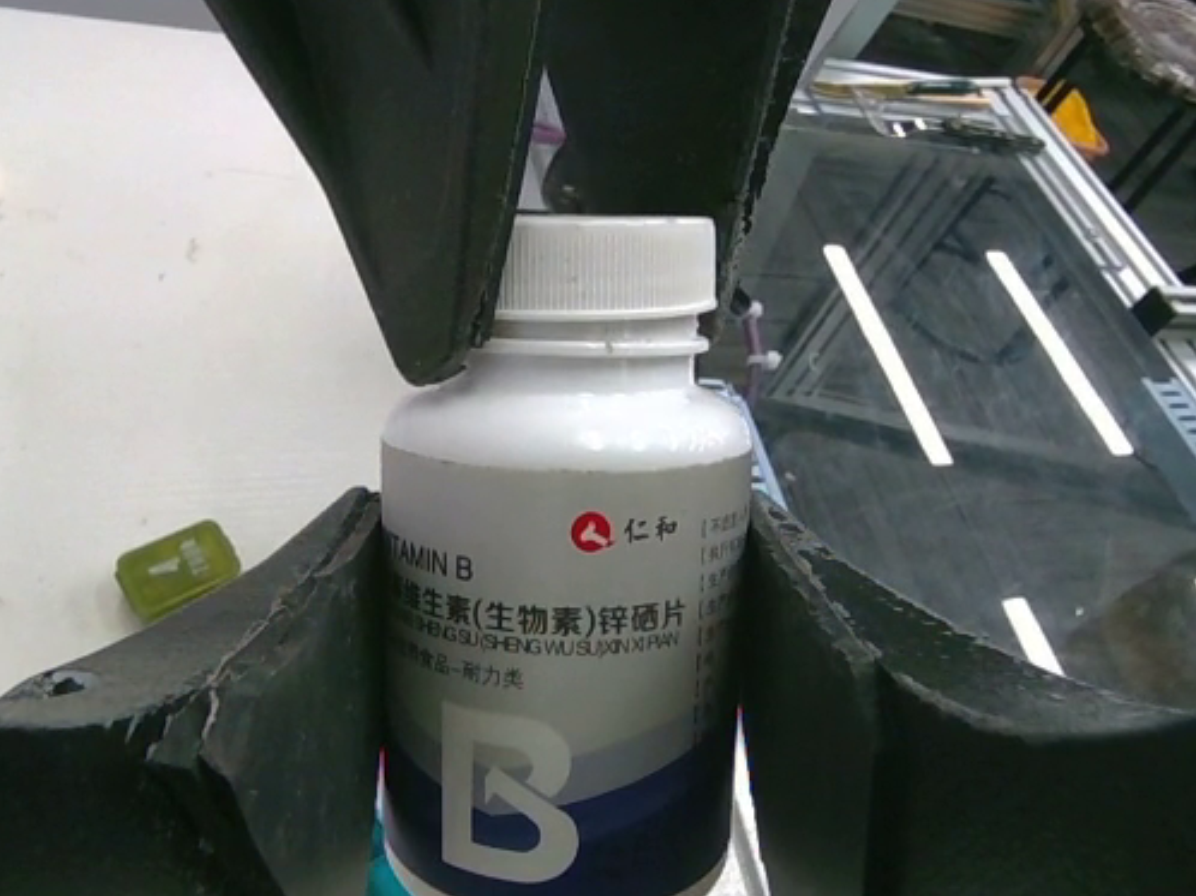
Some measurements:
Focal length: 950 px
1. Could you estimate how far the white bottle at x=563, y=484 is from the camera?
Measured from the camera, the white bottle at x=563, y=484 is 10.5 cm away.
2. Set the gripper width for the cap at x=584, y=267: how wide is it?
The real-world width of the cap at x=584, y=267 is close to 1.1 cm.
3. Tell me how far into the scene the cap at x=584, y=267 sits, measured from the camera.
The distance between the lens and the cap at x=584, y=267 is 10.6 cm.
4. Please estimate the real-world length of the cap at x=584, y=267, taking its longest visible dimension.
Taking its longest dimension, the cap at x=584, y=267 measures about 2.6 cm.
